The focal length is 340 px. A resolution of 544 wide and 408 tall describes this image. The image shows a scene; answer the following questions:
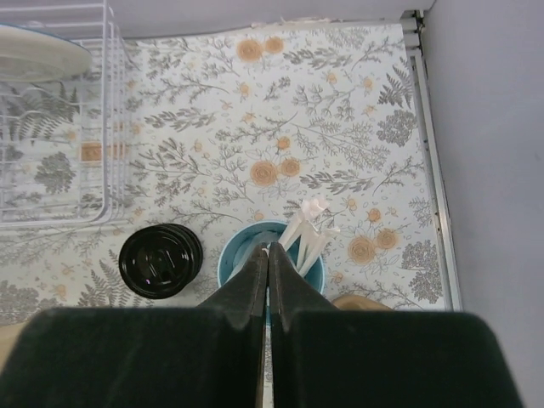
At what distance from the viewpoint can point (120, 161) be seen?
49.8cm

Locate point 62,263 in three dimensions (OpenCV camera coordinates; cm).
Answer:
(-30.1, 8.1, 47.4)

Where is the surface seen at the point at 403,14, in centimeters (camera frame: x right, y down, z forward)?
(21.8, -32.2, 55.0)

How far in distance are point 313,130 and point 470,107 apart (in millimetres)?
219

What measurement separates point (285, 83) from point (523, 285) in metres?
0.419

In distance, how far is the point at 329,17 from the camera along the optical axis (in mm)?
542

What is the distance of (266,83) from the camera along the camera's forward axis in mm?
523

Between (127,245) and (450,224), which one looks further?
(450,224)

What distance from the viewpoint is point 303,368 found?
3.2 cm

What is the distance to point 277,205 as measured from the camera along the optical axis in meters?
0.494

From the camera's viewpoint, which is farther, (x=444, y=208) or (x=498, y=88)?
(x=444, y=208)

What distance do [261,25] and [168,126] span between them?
0.226 metres

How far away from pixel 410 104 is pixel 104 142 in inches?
18.08

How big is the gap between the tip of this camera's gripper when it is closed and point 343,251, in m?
0.356

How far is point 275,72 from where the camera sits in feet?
1.726

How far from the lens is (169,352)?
0.103ft

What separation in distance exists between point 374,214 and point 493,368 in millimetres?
484

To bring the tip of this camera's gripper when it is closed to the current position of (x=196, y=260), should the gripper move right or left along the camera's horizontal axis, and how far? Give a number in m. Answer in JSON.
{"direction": "left", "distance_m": 0.096}

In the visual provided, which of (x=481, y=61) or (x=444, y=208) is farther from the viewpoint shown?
(x=444, y=208)

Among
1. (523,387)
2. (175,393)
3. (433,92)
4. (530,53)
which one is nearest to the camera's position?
(175,393)

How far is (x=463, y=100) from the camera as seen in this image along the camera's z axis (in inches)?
18.51

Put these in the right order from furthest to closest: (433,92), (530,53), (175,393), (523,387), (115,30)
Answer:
(433,92) > (115,30) > (523,387) > (530,53) > (175,393)

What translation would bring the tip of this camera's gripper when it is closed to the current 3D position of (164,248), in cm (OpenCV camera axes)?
(-13.3, 3.2, 26.7)

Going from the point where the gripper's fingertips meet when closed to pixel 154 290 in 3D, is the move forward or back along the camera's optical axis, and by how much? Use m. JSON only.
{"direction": "forward", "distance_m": 0.260}

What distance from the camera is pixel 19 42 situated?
34.5 cm

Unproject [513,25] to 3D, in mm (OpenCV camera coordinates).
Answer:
(274, -208, 376)

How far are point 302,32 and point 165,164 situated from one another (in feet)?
1.001
